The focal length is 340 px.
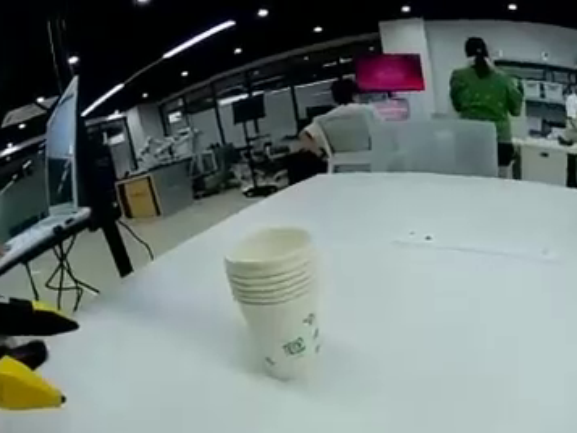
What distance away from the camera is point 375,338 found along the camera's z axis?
30.6cm

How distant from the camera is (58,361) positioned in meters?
0.35

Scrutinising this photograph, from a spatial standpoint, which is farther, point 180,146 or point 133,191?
point 180,146

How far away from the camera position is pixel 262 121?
5234 millimetres

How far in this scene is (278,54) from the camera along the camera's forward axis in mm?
5033

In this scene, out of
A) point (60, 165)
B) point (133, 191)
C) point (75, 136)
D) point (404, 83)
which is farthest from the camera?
point (133, 191)

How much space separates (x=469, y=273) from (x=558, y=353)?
0.594 ft

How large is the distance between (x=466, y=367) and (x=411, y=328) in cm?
7.8

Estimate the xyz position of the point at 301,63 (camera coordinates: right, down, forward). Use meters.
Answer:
(0.192, -2.424, 4.941)

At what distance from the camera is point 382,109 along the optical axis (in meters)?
2.71

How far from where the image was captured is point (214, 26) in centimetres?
376.3

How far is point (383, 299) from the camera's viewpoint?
0.37 meters

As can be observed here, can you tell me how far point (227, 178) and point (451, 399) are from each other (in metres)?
5.19

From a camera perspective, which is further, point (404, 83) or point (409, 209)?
point (404, 83)

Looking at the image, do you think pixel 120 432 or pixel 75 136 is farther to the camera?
pixel 75 136

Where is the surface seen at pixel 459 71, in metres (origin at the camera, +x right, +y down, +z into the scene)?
(1.099, -1.028, 1.912)

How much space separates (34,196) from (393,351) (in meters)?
6.05

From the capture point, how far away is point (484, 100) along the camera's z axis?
1829mm

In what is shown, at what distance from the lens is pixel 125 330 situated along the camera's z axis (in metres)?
0.40

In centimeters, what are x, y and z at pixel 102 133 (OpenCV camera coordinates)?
(-322.5, -164.9, 527.9)

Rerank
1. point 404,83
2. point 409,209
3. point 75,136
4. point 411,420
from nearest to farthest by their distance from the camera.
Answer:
point 411,420, point 75,136, point 409,209, point 404,83

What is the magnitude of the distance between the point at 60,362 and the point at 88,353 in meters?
0.05

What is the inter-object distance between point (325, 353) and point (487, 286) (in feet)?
0.74
